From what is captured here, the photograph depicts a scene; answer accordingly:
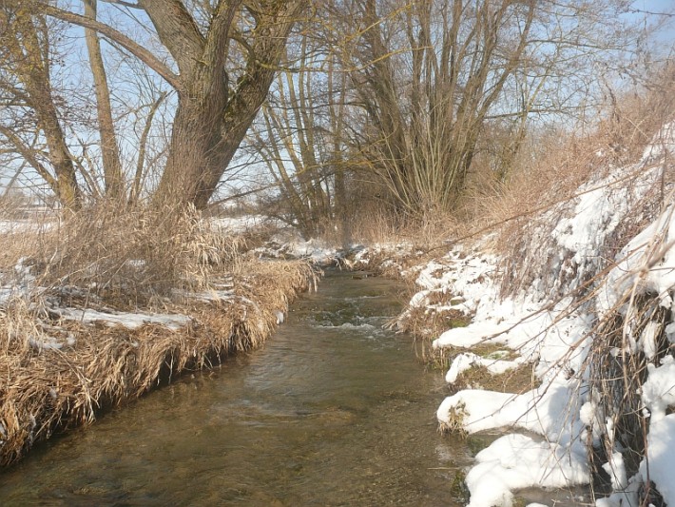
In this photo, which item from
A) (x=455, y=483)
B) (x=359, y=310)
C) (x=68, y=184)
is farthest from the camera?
(x=359, y=310)

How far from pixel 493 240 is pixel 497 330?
3.55 m

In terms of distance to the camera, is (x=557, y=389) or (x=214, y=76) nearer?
(x=557, y=389)

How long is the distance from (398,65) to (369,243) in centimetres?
516

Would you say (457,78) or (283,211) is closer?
(457,78)

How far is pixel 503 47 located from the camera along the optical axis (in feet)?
48.0

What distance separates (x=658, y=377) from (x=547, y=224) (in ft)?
11.6

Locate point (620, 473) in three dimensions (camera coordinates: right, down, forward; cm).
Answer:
(134, 104, 255)

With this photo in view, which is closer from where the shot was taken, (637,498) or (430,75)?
(637,498)

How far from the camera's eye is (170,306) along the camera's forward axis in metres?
6.01

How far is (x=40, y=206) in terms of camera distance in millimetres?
5758

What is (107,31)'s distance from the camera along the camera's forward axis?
8461 millimetres

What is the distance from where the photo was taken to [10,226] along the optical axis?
5.96 metres

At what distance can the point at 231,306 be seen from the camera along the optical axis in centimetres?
660

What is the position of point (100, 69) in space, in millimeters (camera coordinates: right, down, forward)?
(-5533, -4280, 12523)

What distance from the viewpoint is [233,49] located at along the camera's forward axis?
521 inches

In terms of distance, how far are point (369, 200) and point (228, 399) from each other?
44.9ft

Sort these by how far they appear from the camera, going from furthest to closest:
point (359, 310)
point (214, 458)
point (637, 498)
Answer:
point (359, 310) → point (214, 458) → point (637, 498)

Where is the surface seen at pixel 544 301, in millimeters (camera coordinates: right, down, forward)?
(2060, 473, 5348)

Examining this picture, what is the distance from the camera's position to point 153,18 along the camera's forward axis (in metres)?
9.04

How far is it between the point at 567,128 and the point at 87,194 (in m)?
6.93

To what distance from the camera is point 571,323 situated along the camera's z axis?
4301 millimetres

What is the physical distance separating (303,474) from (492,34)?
1378cm
